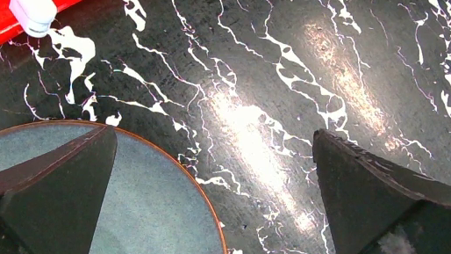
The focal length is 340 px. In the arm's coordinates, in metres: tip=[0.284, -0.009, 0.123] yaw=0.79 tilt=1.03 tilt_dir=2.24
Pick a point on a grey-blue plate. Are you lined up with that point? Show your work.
Grey-blue plate: at (158, 247)
Spot straight below the gripper: (184, 140)
Offset right in the picture ≈ -0.017 m
Offset up in the picture ≈ -0.073 m
Picture right, in the arm's axes = (cos(yaw), sin(yaw)) = (cos(0.79), sin(0.79)) = (0.704, 0.710)
Picture up, in the arm's axes = (-sin(yaw), cos(yaw)) = (-0.710, 0.704)
Move = offset right × picture right + offset up × picture up = -0.017 × (0.704, 0.710) + (-0.073) × (-0.710, 0.704) = (0.040, -0.063) m
Goal = tip + move = (0.284, -0.009) + (0.040, -0.063) = (0.324, -0.072) m
Length of the move = √(0.040² + (-0.063)²) = 0.075 m
Lined up (within 0.02 m)? 0.075 ≥ 0.02, so no
